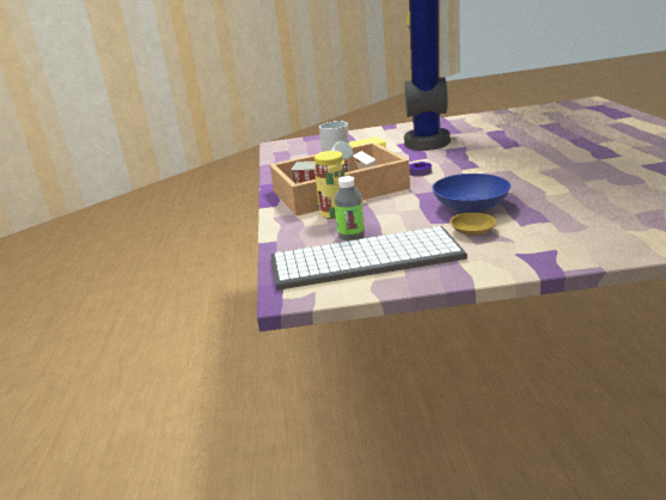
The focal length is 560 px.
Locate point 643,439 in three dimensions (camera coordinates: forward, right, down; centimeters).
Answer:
(153.8, 79.0, 48.2)

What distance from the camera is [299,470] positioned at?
1521 millimetres

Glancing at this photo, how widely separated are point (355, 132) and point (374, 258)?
96.9 cm

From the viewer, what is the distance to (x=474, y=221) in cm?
119.7

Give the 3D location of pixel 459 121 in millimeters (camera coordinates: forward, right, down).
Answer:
(1923, 424, -433)

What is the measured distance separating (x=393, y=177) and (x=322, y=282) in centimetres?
45.5

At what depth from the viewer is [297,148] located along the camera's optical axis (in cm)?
183.7

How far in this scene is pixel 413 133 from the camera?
1.730 m

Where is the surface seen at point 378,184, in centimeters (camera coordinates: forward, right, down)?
(138.2, 11.0, -15.9)

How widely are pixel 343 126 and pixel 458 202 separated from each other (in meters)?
0.535

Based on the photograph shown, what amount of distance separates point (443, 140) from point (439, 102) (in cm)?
11.3

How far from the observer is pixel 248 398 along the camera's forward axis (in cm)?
178.6

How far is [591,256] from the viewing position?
1.042m

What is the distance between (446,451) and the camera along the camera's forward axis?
1546mm

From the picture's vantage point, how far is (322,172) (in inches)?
49.02

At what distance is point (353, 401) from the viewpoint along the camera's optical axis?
1.741 m
